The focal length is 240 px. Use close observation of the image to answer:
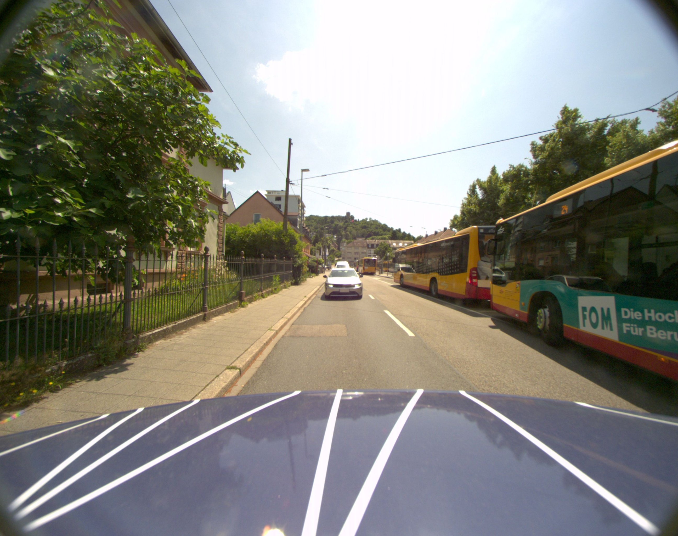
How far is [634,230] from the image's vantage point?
15.3 feet

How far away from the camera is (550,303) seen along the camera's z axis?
4.43 m

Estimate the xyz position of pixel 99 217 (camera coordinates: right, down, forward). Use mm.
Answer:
(-2993, -665, 2963)

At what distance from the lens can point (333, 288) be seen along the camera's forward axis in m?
10.6

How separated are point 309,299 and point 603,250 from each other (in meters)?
9.89

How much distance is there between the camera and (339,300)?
391 inches

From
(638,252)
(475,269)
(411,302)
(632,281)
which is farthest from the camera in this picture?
(411,302)

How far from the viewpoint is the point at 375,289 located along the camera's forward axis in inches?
571

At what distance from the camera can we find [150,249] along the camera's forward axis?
4.65 metres

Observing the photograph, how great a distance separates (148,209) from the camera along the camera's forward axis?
3.33 metres

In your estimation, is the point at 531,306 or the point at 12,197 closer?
the point at 12,197

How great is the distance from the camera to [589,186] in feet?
12.0

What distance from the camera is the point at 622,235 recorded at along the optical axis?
5.62 meters

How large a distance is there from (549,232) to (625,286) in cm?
154

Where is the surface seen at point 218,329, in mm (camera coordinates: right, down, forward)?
(-2793, 1331, 5433)

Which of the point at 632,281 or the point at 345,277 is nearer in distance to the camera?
the point at 632,281

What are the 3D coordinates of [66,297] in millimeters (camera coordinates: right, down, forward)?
(-6308, 608, 5483)

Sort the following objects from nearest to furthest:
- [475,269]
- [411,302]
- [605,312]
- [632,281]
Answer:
[605,312]
[632,281]
[475,269]
[411,302]

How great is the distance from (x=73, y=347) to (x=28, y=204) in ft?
6.92

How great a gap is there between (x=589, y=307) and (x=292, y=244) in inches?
584

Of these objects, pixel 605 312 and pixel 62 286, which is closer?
pixel 605 312

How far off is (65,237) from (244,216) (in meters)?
37.7

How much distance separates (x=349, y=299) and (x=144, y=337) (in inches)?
292
